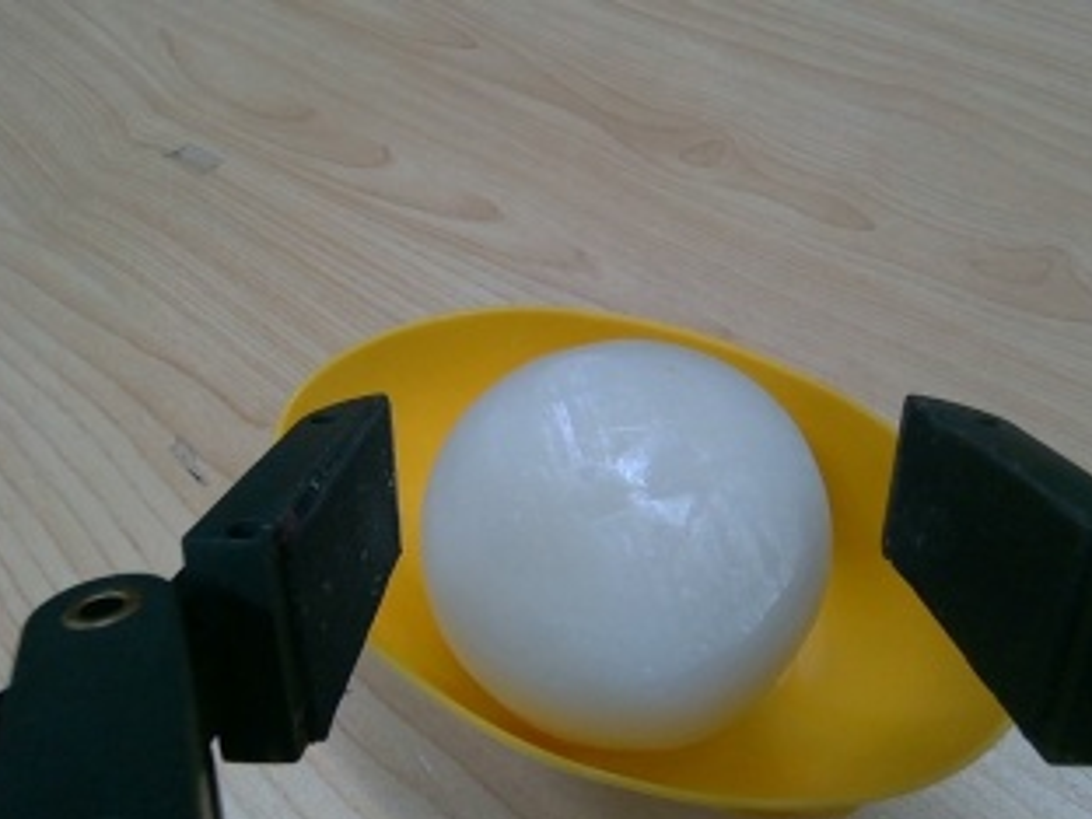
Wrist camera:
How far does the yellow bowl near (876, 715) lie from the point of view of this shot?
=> Roughly 0.119 m.
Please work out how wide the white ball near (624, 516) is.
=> Something like 0.061 m.
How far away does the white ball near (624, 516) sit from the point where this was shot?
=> About 0.111 m.
